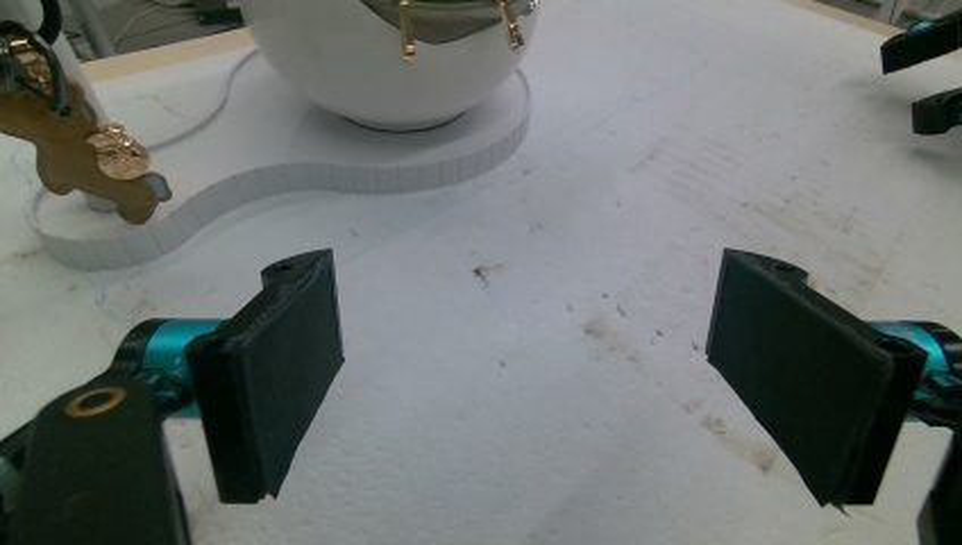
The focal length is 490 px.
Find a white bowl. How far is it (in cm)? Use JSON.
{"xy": [330, 44], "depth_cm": 19.0}
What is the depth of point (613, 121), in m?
0.294
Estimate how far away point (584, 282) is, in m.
0.203
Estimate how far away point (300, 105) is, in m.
0.254
